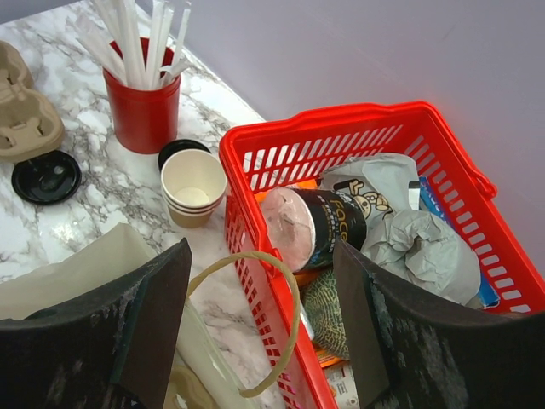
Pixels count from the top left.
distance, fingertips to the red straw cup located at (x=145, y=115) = 41.8 centimeters.
